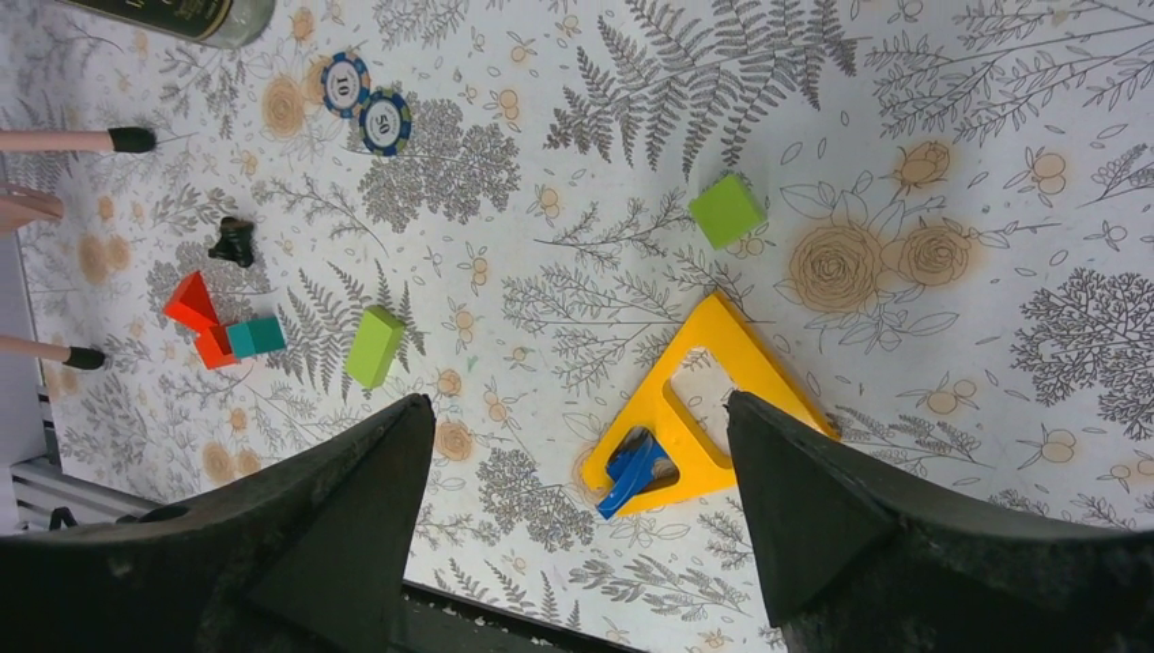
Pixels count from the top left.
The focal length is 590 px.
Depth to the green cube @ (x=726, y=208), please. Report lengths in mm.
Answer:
about 268 mm
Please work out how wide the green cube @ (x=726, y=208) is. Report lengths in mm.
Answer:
about 27 mm
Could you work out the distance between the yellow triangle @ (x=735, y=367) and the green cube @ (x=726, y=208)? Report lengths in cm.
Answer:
about 7.7 cm
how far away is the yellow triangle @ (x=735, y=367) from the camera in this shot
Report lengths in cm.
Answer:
about 28.8 cm
